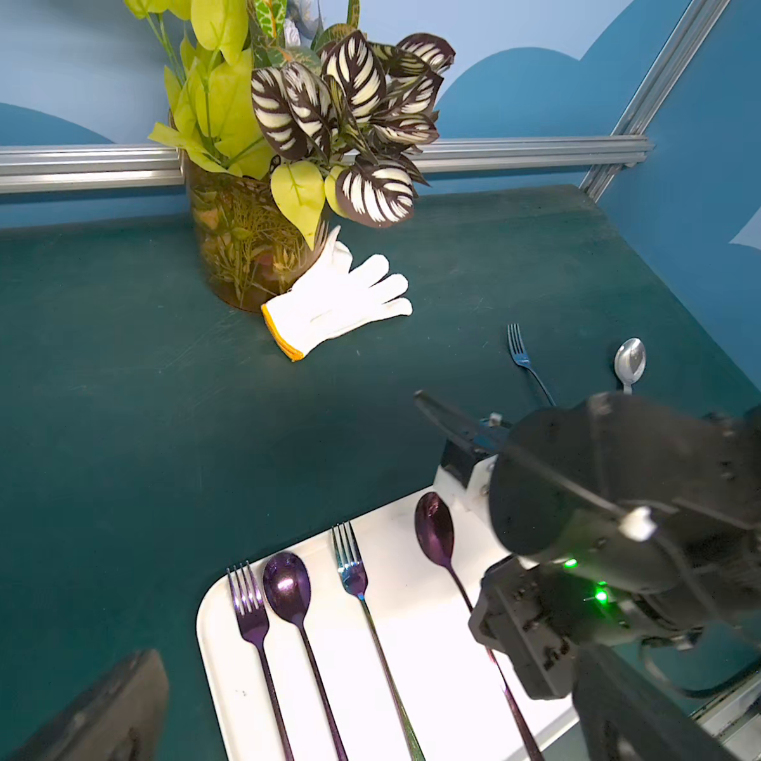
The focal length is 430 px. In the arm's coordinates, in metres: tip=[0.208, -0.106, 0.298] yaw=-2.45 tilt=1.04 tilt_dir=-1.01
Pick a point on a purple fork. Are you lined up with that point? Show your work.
Purple fork: pixel (244, 590)
Going straight down, the gripper lands at: (293, 680)
Gap right in the picture ≈ -0.045 m
Gap up in the picture ≈ 0.060 m
Picture right, in the arm's axes = (cos(yaw), sin(yaw)) = (cos(-2.45), sin(-2.45)) = (-0.770, -0.638)
Picture up, in the arm's axes = (-sin(yaw), cos(yaw)) = (0.638, -0.770)
Move = gap right × picture right + gap up × picture up = -0.045 × (-0.770, -0.638) + 0.060 × (0.638, -0.770) = (0.073, -0.017) m
Goal = tip + move = (0.208, -0.106) + (0.073, -0.017) = (0.281, -0.123) m
Length of the move = √(0.073² + (-0.017)²) = 0.075 m
Lined up (within 0.02 m)? 0.075 ≥ 0.02, so no
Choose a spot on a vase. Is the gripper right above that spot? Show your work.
Vase: pixel (257, 255)
Going straight down, the gripper lands at: (293, 680)
Gap right in the picture ≈ -0.074 m
Gap up in the picture ≈ 0.352 m
Picture right, in the arm's axes = (cos(yaw), sin(yaw)) = (cos(-2.45), sin(-2.45)) = (-0.770, -0.638)
Picture up, in the arm's axes = (-sin(yaw), cos(yaw)) = (0.638, -0.770)
Move = gap right × picture right + gap up × picture up = -0.074 × (-0.770, -0.638) + 0.352 × (0.638, -0.770) = (0.282, -0.224) m
Goal = tip + move = (0.208, -0.106) + (0.282, -0.224) = (0.490, -0.330) m
Length of the move = √(0.282² + (-0.224)²) = 0.360 m
Lined up (within 0.02 m)? 0.360 ≥ 0.02, so no
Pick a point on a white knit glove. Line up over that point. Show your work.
White knit glove: pixel (333, 299)
Going straight down, the gripper lands at: (293, 680)
Gap right in the picture ≈ 0.013 m
Gap up in the picture ≈ 0.361 m
Picture right, in the arm's axes = (cos(yaw), sin(yaw)) = (cos(-2.45), sin(-2.45)) = (-0.770, -0.638)
Picture up, in the arm's axes = (-sin(yaw), cos(yaw)) = (0.638, -0.770)
Move = gap right × picture right + gap up × picture up = 0.013 × (-0.770, -0.638) + 0.361 × (0.638, -0.770) = (0.220, -0.286) m
Goal = tip + move = (0.208, -0.106) + (0.220, -0.286) = (0.428, -0.392) m
Length of the move = √(0.220² + (-0.286)²) = 0.361 m
Already lined up (within 0.02 m)? 0.361 ≥ 0.02, so no
